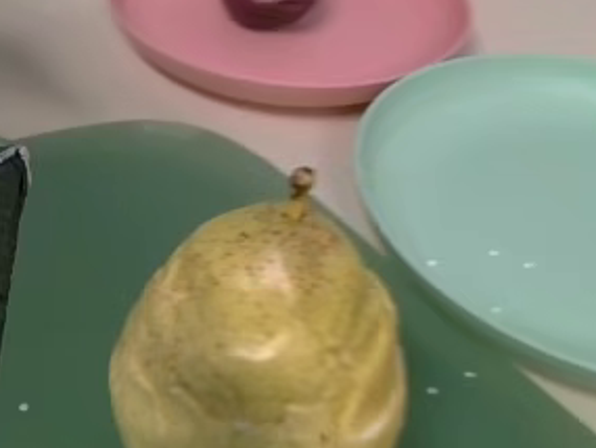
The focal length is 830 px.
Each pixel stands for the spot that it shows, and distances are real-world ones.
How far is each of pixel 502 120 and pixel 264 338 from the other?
233 millimetres

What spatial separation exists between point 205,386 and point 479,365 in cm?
12.0

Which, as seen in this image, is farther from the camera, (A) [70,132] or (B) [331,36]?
(B) [331,36]

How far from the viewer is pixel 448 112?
38.0cm

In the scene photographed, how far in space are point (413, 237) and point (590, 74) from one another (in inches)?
5.68

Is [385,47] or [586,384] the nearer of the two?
[586,384]

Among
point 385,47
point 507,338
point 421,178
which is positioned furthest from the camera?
point 385,47

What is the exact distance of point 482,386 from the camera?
0.270 meters

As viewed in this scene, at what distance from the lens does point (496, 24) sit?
0.470 meters

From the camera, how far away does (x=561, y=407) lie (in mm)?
267

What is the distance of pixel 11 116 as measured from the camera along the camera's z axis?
13.89 inches

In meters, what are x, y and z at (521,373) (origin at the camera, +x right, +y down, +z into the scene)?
(0.071, 0.047, 0.276)

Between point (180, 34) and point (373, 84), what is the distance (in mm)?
111

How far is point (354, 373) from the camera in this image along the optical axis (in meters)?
0.191

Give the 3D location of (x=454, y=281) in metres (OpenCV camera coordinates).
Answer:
(0.055, 0.019, 0.301)

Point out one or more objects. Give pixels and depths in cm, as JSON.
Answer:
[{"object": "pear", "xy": [254, 363], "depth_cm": 18.3}]

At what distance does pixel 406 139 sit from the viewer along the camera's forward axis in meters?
0.362

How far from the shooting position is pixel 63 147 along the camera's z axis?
337 mm
